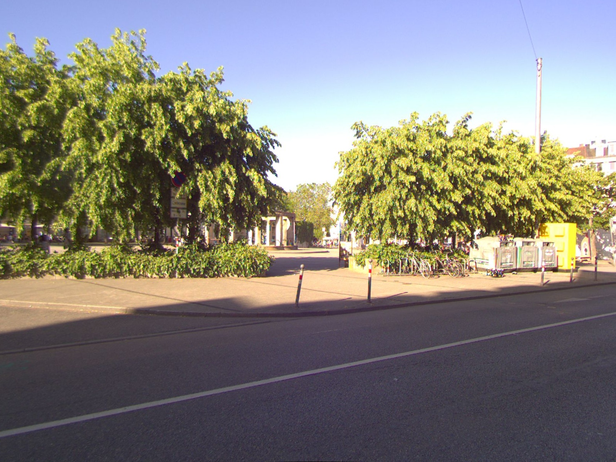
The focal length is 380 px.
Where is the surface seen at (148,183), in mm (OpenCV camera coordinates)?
(-5253, -1515, 12615)

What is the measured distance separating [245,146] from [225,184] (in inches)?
65.2

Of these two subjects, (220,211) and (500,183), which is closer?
(220,211)

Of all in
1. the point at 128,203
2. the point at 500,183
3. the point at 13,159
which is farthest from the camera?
the point at 500,183

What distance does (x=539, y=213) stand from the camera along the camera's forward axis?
69.3 feet

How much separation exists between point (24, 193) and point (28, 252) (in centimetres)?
199

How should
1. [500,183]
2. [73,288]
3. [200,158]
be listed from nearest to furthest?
[73,288] < [200,158] < [500,183]

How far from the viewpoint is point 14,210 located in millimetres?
12422

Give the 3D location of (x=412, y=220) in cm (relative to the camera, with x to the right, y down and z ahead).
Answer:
(443, -44, 1600)

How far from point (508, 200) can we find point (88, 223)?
17.8 metres

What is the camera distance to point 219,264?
45.7 feet

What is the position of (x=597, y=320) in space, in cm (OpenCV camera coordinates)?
(548, 163, 701)

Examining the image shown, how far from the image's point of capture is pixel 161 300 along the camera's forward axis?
8.90 metres

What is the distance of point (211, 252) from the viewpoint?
1444cm

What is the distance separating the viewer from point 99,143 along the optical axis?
11.5 metres

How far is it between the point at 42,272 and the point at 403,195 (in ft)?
43.9

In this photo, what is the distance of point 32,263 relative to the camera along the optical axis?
1261 cm

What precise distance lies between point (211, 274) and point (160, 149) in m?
4.52

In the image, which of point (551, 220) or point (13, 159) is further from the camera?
point (551, 220)

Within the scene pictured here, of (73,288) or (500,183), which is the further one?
(500,183)

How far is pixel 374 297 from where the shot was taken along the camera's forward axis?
992 centimetres

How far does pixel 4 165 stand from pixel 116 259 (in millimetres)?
4398

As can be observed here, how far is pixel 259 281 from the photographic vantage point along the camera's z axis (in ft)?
41.1
